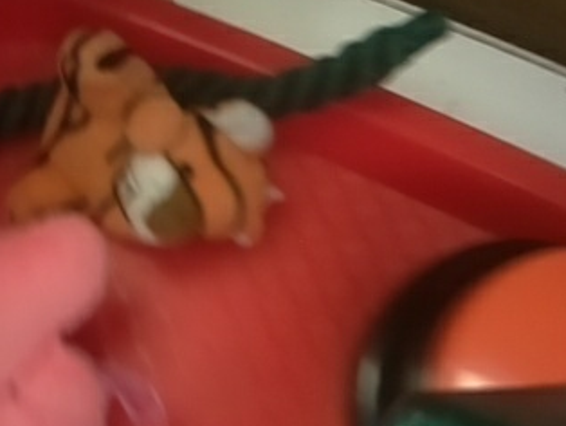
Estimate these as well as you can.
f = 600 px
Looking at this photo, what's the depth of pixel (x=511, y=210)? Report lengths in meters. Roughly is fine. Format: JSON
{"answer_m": 0.17}
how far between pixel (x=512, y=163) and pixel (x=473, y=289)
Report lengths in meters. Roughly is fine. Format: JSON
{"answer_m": 0.04}
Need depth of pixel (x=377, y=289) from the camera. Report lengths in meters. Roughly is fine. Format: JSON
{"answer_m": 0.16}
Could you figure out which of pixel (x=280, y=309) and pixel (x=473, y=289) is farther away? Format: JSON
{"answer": "pixel (x=280, y=309)"}
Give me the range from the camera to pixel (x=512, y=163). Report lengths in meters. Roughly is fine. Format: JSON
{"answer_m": 0.16}
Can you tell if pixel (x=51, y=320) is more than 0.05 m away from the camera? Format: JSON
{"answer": true}
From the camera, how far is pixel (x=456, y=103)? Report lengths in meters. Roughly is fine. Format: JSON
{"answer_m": 0.19}
